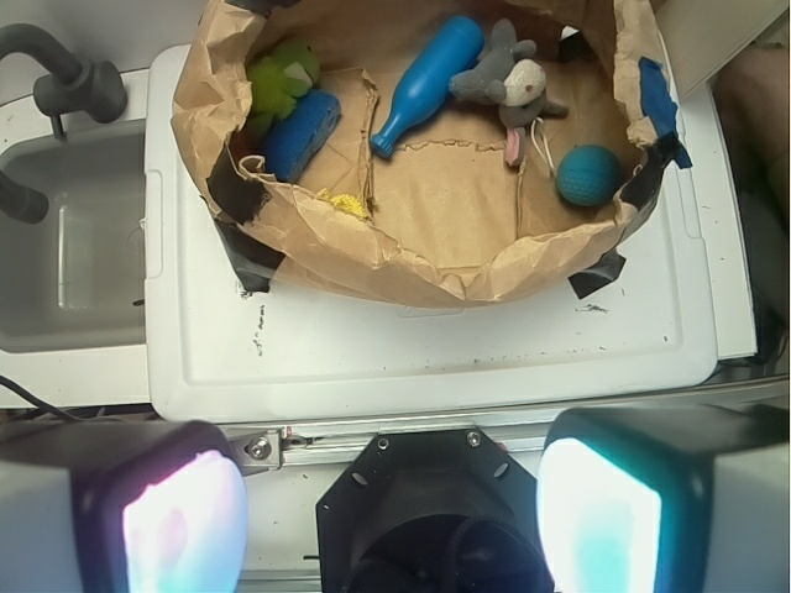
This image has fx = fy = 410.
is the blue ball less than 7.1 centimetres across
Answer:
yes
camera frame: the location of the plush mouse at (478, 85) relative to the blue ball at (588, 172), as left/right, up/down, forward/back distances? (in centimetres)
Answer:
left by 7.0 centimetres, up by 6.0 centimetres, forward by 0.7 centimetres
